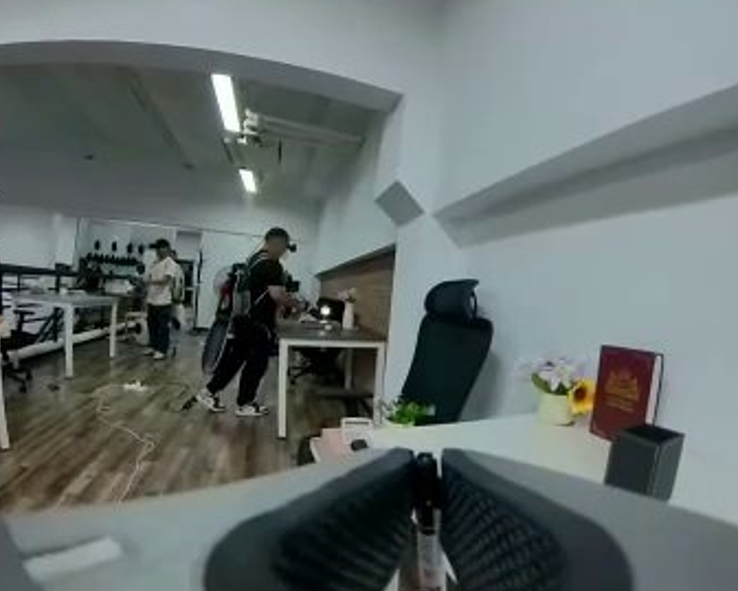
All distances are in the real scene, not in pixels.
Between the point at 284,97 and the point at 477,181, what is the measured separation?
11.072ft

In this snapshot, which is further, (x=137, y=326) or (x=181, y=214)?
(x=181, y=214)

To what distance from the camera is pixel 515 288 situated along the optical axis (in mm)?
1133

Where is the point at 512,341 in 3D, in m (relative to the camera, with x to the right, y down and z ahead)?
(0.517, 0.172, 1.119)

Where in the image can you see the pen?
(422,572)

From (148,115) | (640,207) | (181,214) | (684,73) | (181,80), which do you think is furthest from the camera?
(181,214)

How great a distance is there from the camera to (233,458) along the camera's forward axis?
1.937m

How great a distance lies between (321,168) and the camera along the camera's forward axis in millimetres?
5048

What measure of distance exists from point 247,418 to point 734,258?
9.728 feet

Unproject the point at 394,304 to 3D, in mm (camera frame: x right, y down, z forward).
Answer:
(142, 51, 1884)

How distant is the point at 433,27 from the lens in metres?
1.619

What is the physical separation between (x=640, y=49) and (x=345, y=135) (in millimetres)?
3385

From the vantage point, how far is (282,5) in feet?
4.650

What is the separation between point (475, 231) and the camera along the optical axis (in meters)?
1.429

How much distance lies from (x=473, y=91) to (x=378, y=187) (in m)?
0.749

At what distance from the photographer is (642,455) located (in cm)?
35.5

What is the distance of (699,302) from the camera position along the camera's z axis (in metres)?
0.497
